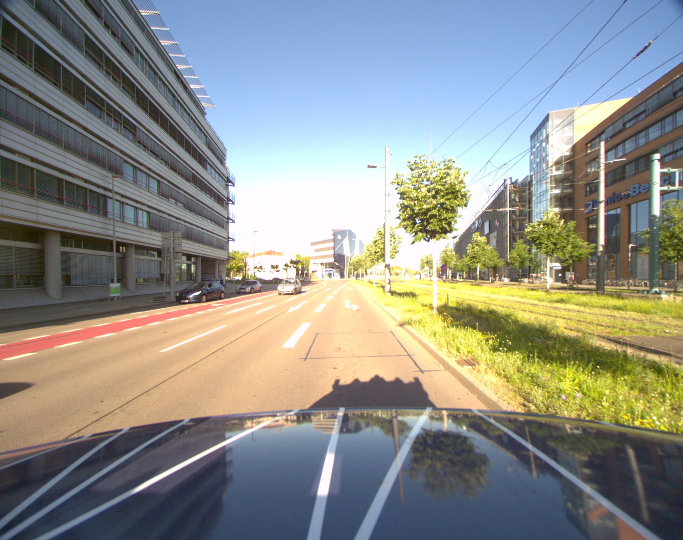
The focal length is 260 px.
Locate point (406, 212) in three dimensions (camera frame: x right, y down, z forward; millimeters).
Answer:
(2307, -2032, 9202)

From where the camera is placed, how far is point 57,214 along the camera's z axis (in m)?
14.5

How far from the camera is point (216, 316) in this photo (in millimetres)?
11783

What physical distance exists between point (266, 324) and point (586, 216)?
52.8 m

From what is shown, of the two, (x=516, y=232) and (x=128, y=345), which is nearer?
(x=128, y=345)

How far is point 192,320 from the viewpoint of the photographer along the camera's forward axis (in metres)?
10.9

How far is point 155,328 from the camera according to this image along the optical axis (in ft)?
30.8

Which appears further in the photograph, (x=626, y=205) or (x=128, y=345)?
(x=626, y=205)

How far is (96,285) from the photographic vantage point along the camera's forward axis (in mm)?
18122

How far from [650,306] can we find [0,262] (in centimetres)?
3037

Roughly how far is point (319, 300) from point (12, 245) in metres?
16.3

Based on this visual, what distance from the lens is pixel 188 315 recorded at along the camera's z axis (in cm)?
1240

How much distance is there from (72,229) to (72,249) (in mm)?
2127

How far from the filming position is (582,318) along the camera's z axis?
33.5 feet

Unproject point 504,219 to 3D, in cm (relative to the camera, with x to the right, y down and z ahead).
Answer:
(3884, -1183, 6168)

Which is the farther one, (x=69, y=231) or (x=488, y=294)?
(x=488, y=294)

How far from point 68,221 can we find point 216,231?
2208cm

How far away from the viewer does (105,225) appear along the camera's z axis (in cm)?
1767

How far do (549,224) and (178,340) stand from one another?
2408cm

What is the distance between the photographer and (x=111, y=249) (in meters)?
19.8

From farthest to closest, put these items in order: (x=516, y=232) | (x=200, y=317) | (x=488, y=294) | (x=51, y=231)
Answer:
(x=516, y=232)
(x=488, y=294)
(x=51, y=231)
(x=200, y=317)

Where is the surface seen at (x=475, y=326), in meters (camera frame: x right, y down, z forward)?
(4.14, 1.76, 7.89)

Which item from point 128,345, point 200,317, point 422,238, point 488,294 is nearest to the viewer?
point 128,345
